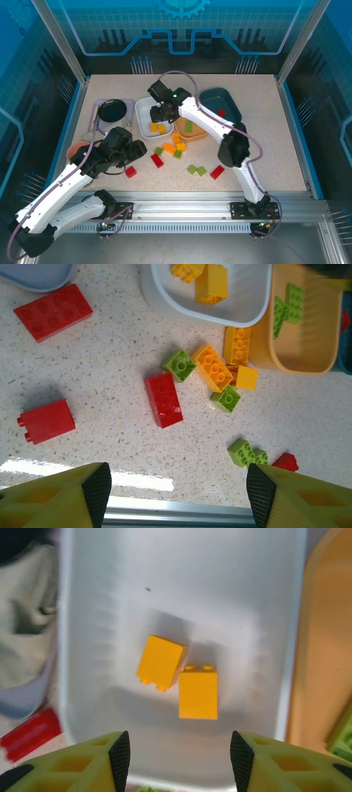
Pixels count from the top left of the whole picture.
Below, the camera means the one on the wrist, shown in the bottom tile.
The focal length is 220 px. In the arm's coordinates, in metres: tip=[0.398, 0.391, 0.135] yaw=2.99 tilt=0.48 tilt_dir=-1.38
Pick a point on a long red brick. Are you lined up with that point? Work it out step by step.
Long red brick: at (30, 734)
Going straight down, the gripper lands at: (197, 703)
Offset right in the image ≈ -0.179 m
Offset up in the image ≈ -0.042 m
Image right, in the arm's axes = (cos(yaw), sin(yaw)) = (cos(2.99), sin(2.99)) = (-0.989, 0.151)
Image up, in the arm's axes = (-sin(yaw), cos(yaw)) = (-0.151, -0.989)
Move = offset right * image right + offset up * image up = -0.179 * (-0.989, 0.151) + (-0.042) * (-0.151, -0.989) = (0.183, 0.015) m
Target = tip + move = (0.398, 0.391) + (0.183, 0.015) = (0.581, 0.406) m
Distance to move = sqrt(0.183^2 + 0.015^2) = 0.184 m
Lined up (within 0.02 m)? 0.184 >= 0.02, so no
